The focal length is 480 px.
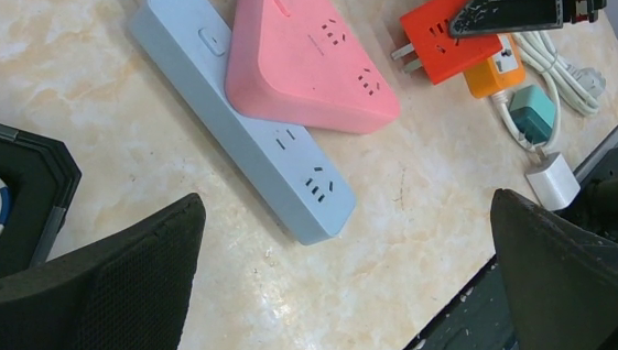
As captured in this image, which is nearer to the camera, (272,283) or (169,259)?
(169,259)

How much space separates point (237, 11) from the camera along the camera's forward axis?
29.5 cm

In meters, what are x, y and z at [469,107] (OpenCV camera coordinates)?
(0.151, -0.063, 0.430)

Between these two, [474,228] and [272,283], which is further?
[474,228]

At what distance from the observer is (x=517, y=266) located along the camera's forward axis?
0.124 m

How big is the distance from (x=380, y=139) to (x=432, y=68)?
2.67 inches

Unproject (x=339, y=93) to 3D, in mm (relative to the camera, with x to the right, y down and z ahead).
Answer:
(20, -52, 296)

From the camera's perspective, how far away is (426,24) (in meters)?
0.350

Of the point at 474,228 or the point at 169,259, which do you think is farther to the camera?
the point at 474,228

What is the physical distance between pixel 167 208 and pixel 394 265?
0.253 metres

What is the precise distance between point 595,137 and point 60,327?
1.968 feet

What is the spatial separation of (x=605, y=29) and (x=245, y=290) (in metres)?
0.602

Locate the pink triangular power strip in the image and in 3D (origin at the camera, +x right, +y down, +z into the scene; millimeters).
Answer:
(300, 41), at (-5, -81, 286)

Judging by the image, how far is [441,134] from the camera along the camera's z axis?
0.404m

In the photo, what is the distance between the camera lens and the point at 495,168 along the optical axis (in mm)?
433

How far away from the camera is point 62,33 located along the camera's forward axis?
0.883 feet

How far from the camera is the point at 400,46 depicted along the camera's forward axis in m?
0.399

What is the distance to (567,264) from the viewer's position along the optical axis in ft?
0.315

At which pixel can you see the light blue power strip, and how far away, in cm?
(239,129), 27.3 cm
